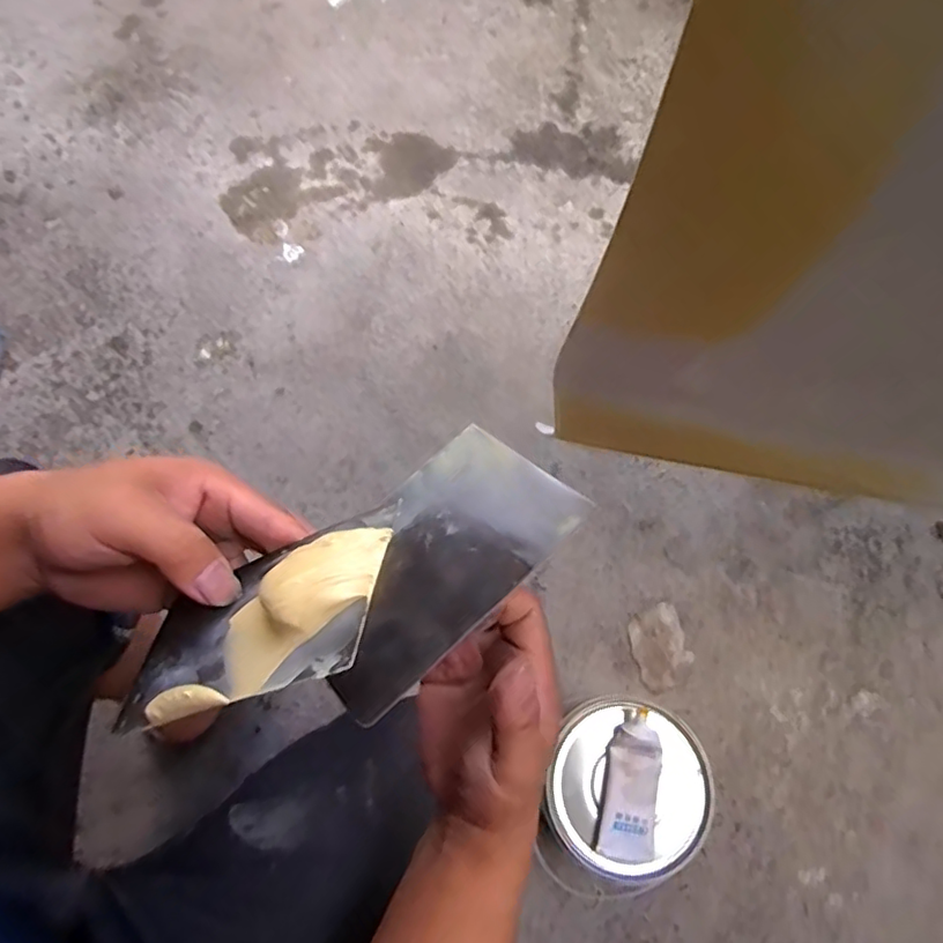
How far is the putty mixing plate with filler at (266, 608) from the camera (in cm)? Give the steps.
Edge pixels: (114, 730), (392, 507)
Actual size ≈ 14.5 cm
Size in pixels = √((392 − 114)² + (730 − 507)²) = 356 px
Focal length ≈ 640 px
Distance from the camera = focal length × actual size ÷ size in pixels = 640 × 14.5 ÷ 356 = 26.1 cm
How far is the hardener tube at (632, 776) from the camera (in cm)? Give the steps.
Edge pixels: (636, 707), (622, 863)
Actual size ≈ 14.2 cm
Size in pixels = √((636 − 622)² + (863 − 707)²) = 157 px
Distance from the camera = focal length × actual size ÷ size in pixels = 640 × 14.2 ÷ 157 = 57.9 cm
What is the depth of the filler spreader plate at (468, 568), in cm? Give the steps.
Edge pixels: (329, 685), (551, 475)
Actual size ≈ 13.9 cm
Size in pixels = √((551 − 329)² + (685 − 475)²) = 306 px
Distance from the camera = focal length × actual size ÷ size in pixels = 640 × 13.9 ÷ 306 = 29.1 cm
